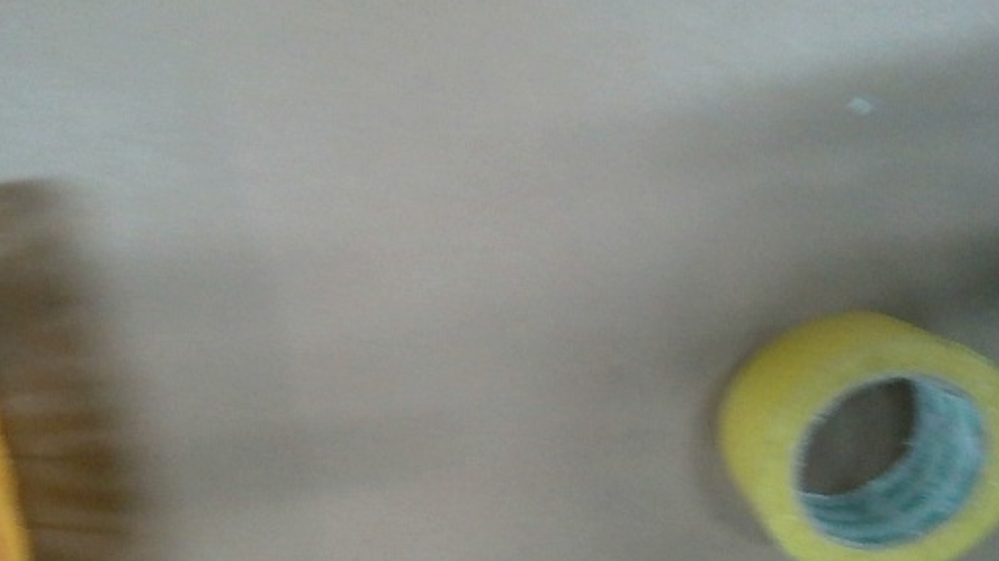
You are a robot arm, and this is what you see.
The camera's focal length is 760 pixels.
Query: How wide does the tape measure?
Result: 10.9 centimetres
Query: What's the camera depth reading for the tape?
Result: 32.8 centimetres
